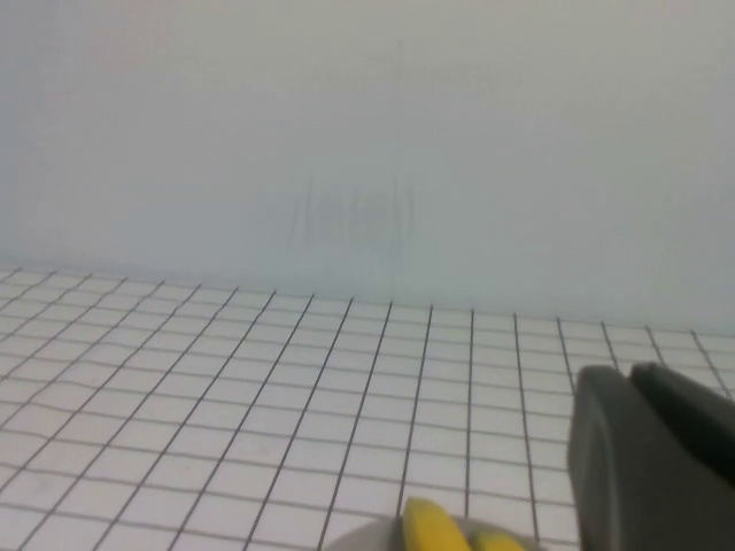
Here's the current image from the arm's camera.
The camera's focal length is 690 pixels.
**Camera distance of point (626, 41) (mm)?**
Approximately 668 millimeters.

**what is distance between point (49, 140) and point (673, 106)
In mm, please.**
Approximately 690 millimeters.

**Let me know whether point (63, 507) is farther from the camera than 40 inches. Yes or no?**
No.

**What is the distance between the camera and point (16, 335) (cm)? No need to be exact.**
Approximately 75 centimeters.

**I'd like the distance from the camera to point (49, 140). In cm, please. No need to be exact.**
Approximately 83 centimeters.

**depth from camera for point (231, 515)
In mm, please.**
Approximately 503 millimeters.

